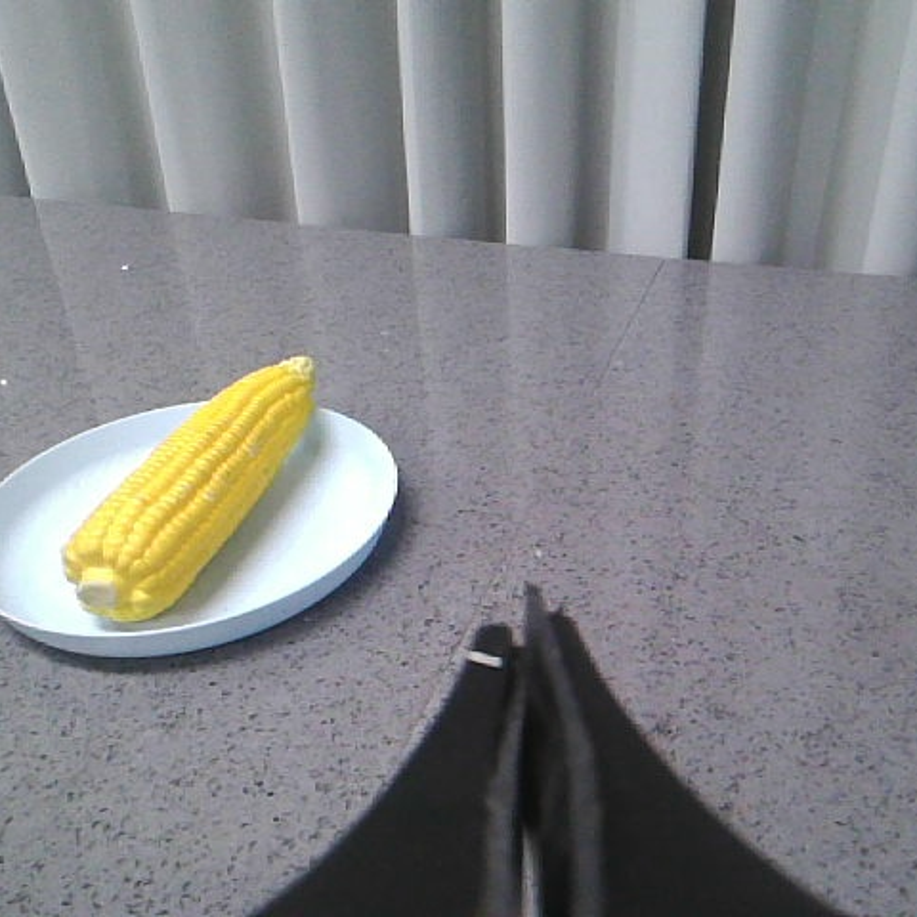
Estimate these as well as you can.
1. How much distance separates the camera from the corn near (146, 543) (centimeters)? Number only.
36.0
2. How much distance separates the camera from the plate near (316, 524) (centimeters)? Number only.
43.4
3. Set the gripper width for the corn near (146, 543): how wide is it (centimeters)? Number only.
4.6
